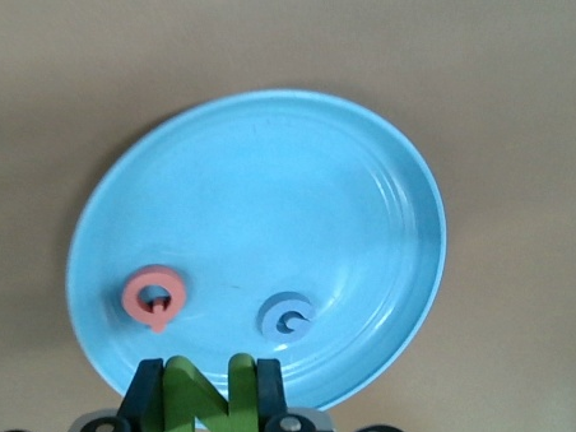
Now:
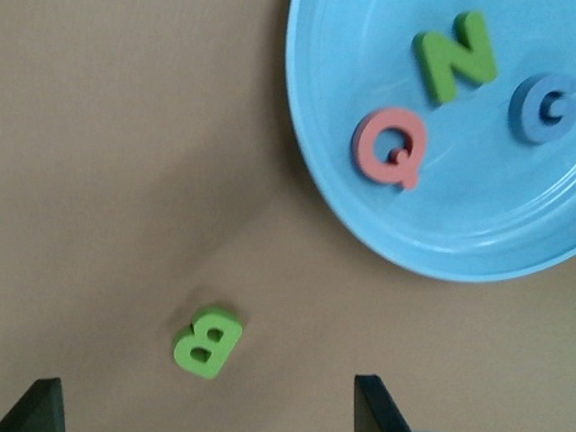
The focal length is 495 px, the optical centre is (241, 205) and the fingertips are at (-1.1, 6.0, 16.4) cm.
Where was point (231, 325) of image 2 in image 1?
out of view
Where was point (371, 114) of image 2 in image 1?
[148, 268]
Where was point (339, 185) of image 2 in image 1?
[99, 309]
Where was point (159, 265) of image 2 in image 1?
out of view
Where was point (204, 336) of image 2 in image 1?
out of view
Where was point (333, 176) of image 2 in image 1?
[92, 303]
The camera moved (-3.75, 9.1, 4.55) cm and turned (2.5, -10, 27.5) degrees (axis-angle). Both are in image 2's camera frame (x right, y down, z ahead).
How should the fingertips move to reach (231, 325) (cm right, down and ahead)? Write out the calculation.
In image 1: out of view, so can't triangulate
Estimated depth ≈ 22.6 cm
Right of the camera = (x - centre x) * depth / focal length = (231 - 241) * 22.6 / 495 = -0.5 cm
Down from the camera = (y - centre y) * depth / focal length = (325 - 205) * 22.6 / 495 = 5.5 cm
From the fingertips = (right, down, depth) - fingertips = (-0.5, 5.5, 22.6) - (-1.1, 6.0, 16.4) = (0.6, -0.5, 6.2) cm
Between the fingers? no
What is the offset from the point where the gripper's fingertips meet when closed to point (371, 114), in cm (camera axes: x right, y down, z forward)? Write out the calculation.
In image 1: (148, 268)
Lens distortion: small
Without the rotation = (148, 268) rotated by (-2.5, 10, -27.5) degrees = (276, 304)
Shift in y = 304 - 114 = 190 px
Pixels from centre = 304 - 205 = 99 px
Depth = (focal length * move down - pixels from centre * move ahead) / shift = (495 * 9.1 - 99 * 4.55) / 190 = (4504.5 - 450.45) / 190 = 4054.05 / 190 = 21.3 cm
Right of the camera = (x - centre x) * depth / focal length = (371 - 241) * 21.3 / 495 = 5.6 cm
Down from the camera = (y - centre y) * depth / focal length = (114 - 205) * 21.3 / 495 = -3.9 cm
From the fingertips = (right, down, depth) - fingertips = (5.6, -3.9, 21.3) - (-1.1, 6.0, 16.4) = (6.7, -9.9, 4.9) cm
Between the fingers? no
